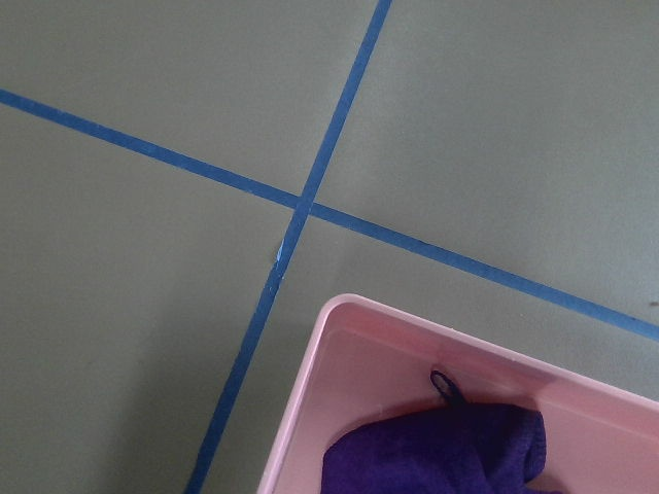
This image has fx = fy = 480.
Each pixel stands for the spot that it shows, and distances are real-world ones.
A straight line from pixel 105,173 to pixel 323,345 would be 0.199 metres long.
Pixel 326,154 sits 0.354 metres from the camera.
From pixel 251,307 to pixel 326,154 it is 0.124 metres.
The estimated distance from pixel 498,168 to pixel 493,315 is 0.110 metres.
